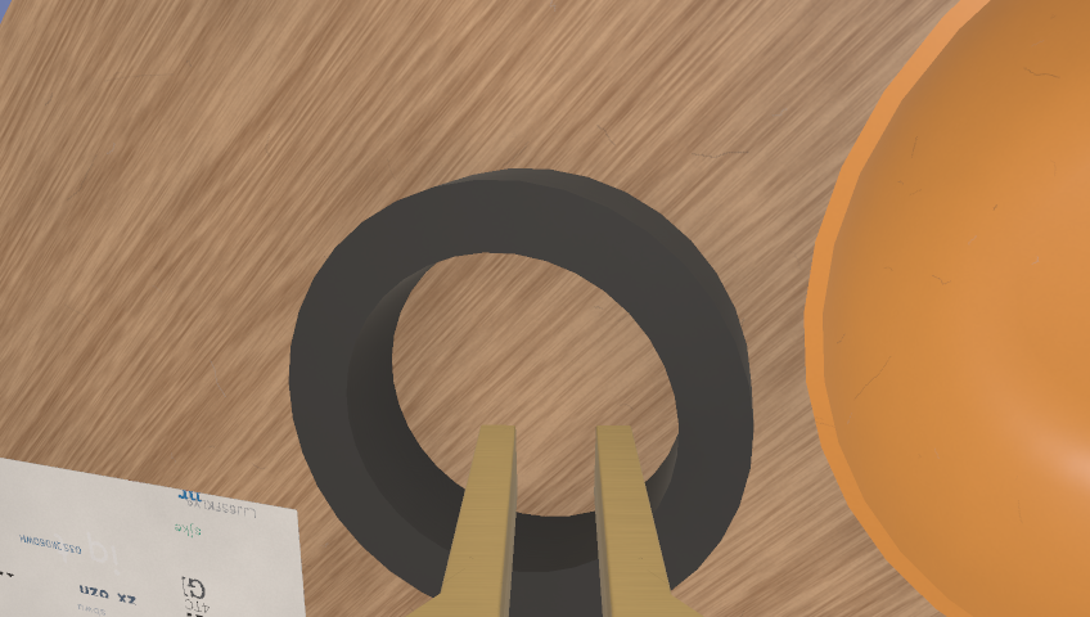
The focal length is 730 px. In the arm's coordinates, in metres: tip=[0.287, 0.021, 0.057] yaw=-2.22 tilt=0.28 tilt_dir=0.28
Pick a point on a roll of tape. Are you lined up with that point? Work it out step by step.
Roll of tape: pixel (387, 454)
Where the gripper would land: (588, 393)
Offset right in the picture: about -0.048 m
Offset up in the picture: about -0.015 m
Picture right, in the arm's axes = (cos(yaw), sin(yaw)) = (cos(-2.22), sin(-2.22)) = (-0.605, -0.797)
Picture up, in the arm's axes = (-sin(yaw), cos(yaw)) = (0.797, -0.605)
Move = offset right * picture right + offset up * picture up = -0.048 * (-0.605, -0.797) + (-0.015) * (0.797, -0.605) = (0.017, 0.047) m
New position = tip + move = (0.287, 0.021) + (0.017, 0.047) = (0.304, 0.068) m
Distance to move = sqrt(0.017^2 + 0.047^2) = 0.050 m
Lined up (within 0.02 m)? 0.050 >= 0.02, so no
